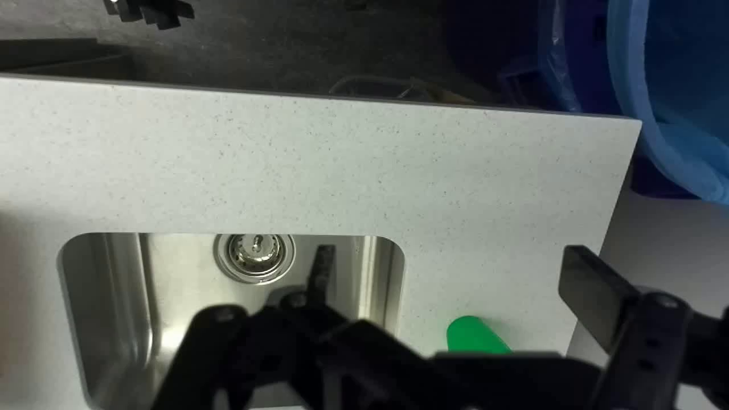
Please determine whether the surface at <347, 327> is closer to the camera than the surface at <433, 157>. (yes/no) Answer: yes
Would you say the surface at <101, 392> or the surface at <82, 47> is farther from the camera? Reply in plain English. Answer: Of the pair the surface at <101, 392> and the surface at <82, 47>, the one farther out is the surface at <82, 47>.
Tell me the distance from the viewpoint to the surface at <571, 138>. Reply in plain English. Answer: From the viewpoint of this photo, the surface at <571, 138> is 47.6 cm away.
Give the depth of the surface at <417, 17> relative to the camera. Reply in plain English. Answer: Looking through the camera, the surface at <417, 17> is about 115.8 cm away.
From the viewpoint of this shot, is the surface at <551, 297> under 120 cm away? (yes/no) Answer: yes
